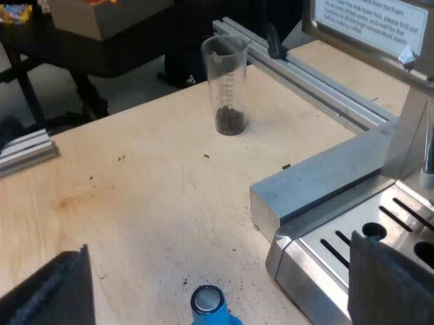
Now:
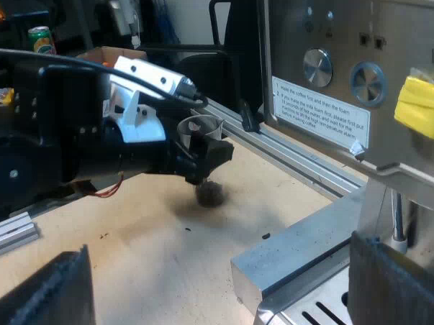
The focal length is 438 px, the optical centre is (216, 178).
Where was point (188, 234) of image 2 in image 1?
[207, 160]
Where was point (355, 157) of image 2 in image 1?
[404, 65]
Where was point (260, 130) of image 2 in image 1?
[287, 58]
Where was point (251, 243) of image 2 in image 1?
[271, 172]
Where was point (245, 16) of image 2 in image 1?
out of view
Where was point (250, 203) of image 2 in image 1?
[271, 133]
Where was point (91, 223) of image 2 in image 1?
[108, 145]
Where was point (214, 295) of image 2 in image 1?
[231, 221]
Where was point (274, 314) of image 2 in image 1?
[292, 240]
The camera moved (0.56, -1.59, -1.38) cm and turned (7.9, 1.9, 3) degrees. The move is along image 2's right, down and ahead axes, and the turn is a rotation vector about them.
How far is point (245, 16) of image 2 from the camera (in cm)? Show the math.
Match in image 1: out of view, so can't triangulate
Estimated depth ≈ 112.2 cm
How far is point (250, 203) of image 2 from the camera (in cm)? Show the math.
Match in image 1: (271, 133)
Lens distortion: small
Without the rotation = (271, 133) rotated by (-7.9, -1.9, -3) degrees = (255, 191)
Shift in y = 191 - 203 = -12 px
Pixels from centre = 191 - 178 = 13 px
Depth = (focal length × move down - pixels from centre × move ahead) / shift = (438 × (-1.59) - 13 × (-1.38)) / (-12) = (-696.42 - (-17.94)) / (-12) = -678.48 / (-12) = 56.5 cm
